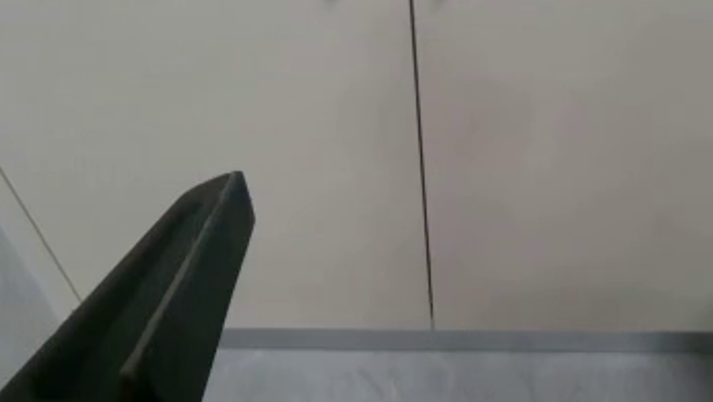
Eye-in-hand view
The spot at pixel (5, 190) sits 702 mm from the camera.
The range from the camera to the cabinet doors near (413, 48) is 549 mm.
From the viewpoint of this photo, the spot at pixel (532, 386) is 851 mm away.
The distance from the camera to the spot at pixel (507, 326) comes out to 784 mm.
